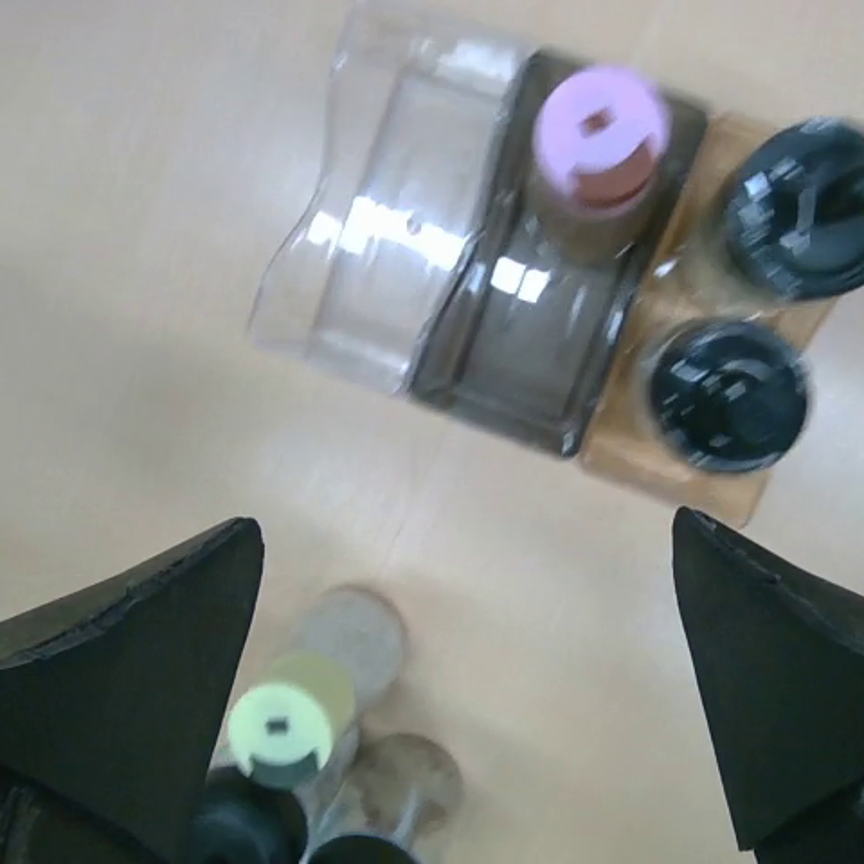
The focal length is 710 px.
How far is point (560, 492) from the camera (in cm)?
37.8
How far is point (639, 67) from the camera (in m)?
0.345
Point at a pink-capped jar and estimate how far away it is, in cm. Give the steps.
Pixel: (600, 144)
Edge pixels: (533, 158), (658, 170)
Apparent size = sqrt((658 - 533)^2 + (170 - 158)^2) = 126 px
Physical size: about 4.5 cm
Depth = focal length * physical size / apparent size = 710 * 4.5 / 126 = 25.4 cm
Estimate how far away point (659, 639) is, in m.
0.380
